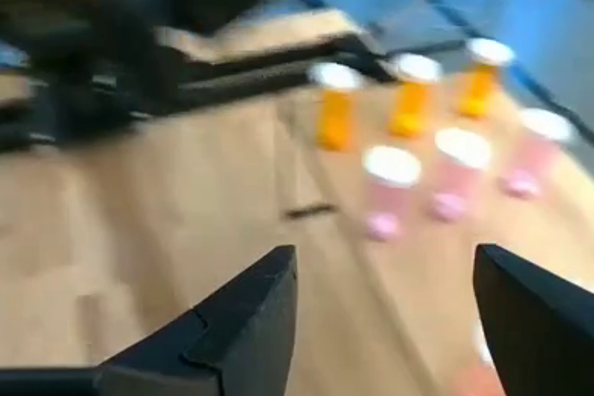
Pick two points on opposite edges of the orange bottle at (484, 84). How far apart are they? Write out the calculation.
Physical span: about 6.5 cm
Edges: (479, 117), (492, 40)
Span in pixels = sqrt((492 - 479)^2 + (117 - 40)^2) = 78 px
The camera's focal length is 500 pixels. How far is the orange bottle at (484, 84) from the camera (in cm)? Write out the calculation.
Depth = focal length * physical span / span in pixels = 500 * 6.5 / 78 = 41.7 cm
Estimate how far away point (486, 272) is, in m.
0.098
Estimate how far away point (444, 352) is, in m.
0.275
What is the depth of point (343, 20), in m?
0.802
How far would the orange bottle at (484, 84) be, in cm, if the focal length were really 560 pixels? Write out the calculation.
Depth = focal length * physical span / span in pixels = 560 * 6.5 / 78 = 46.7 cm
